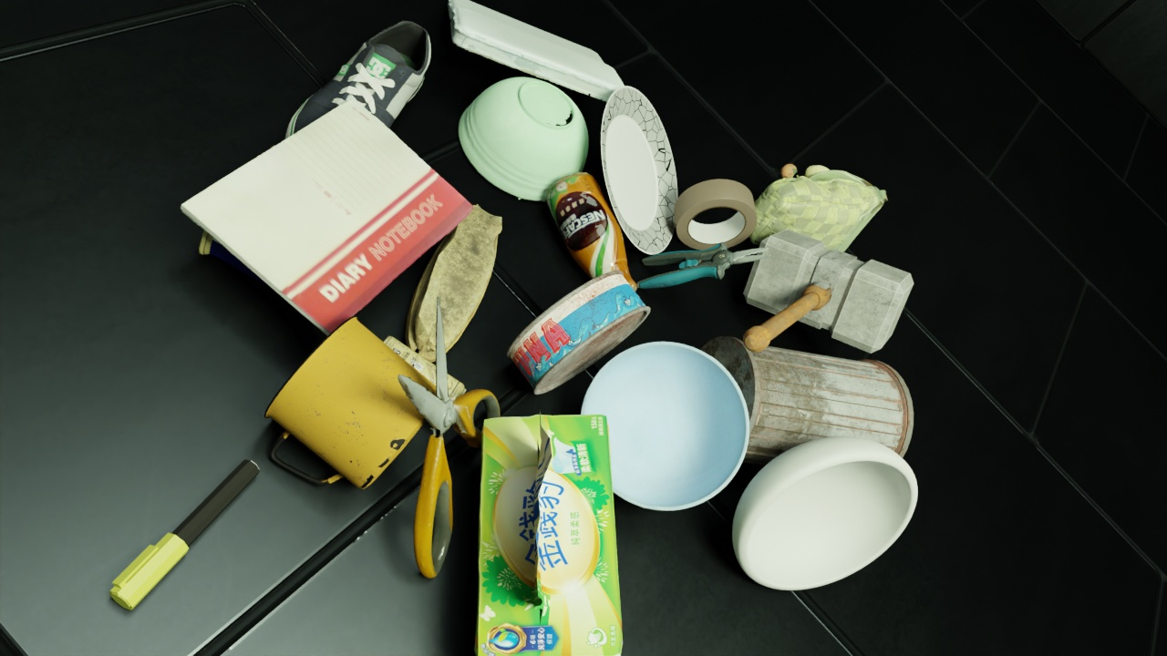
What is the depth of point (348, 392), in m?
0.592
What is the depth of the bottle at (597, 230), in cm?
88.2
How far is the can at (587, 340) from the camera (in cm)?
76.0
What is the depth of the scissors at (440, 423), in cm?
64.1
